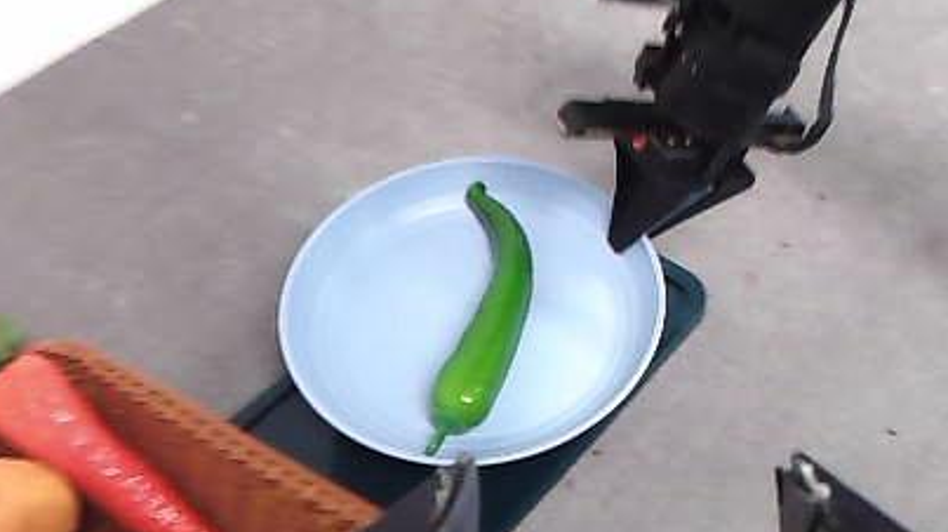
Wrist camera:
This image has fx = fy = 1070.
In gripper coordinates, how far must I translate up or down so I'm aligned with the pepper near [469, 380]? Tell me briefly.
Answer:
It's 17.9cm down in the gripper's frame.
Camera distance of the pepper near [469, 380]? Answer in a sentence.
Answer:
The photo places the pepper near [469, 380] at a depth of 57.0cm.
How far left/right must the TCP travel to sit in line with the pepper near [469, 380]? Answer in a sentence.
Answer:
Relative to the jaws, the side-to-side position of the pepper near [469, 380] is 8.7cm to the left.
